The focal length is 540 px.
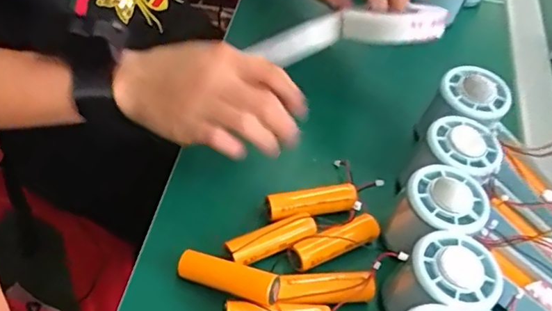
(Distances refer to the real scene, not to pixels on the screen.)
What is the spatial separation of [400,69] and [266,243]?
0.340m

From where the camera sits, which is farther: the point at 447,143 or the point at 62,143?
the point at 62,143

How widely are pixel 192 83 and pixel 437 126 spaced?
19.0 centimetres

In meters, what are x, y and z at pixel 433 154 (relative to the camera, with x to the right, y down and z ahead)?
(0.113, 0.002, 0.427)

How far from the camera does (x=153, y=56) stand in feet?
1.393

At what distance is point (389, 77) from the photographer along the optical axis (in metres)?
0.658

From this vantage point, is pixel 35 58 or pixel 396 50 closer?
pixel 35 58

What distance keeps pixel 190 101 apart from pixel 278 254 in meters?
0.132

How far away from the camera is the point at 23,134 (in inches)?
23.01

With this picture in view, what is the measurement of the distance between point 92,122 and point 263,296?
0.301m

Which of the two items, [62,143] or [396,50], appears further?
[396,50]

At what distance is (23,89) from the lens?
1.405 feet

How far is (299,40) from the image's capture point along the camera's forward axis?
0.478 metres

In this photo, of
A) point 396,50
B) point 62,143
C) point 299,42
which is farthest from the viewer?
point 396,50

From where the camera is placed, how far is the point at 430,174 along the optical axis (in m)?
0.409

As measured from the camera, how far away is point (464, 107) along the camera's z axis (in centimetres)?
47.7

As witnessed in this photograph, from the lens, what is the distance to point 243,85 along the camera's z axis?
409mm

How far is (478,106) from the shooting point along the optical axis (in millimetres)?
476

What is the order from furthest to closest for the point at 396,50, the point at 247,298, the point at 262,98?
the point at 396,50
the point at 262,98
the point at 247,298

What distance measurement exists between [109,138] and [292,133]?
241 mm

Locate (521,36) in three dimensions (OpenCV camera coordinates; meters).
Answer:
(0.278, -0.132, 0.708)

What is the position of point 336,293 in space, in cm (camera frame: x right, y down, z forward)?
(4.1, 9.8, 37.9)

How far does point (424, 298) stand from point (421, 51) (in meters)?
0.390
